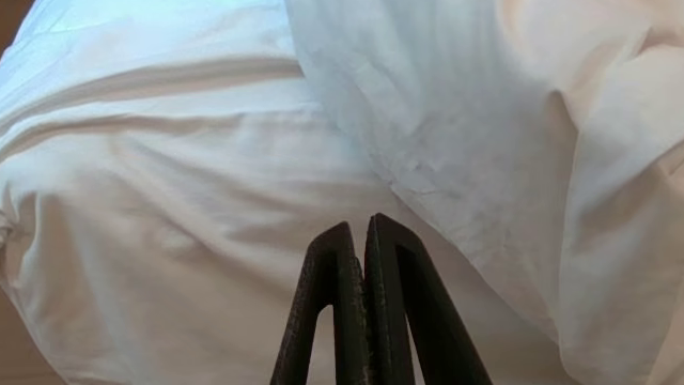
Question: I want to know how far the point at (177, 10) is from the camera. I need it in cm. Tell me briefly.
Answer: 51.6 centimetres.

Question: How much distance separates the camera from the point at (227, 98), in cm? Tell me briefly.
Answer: Maybe 44.1 centimetres.

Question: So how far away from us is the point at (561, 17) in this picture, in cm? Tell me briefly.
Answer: The depth is 26.8 centimetres.

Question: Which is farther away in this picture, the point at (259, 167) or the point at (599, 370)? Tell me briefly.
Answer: Probably the point at (259, 167).

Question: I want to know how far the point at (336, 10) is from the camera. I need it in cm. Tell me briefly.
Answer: The depth is 37.7 centimetres.

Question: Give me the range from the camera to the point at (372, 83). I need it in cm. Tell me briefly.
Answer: Looks like 35.0 centimetres.

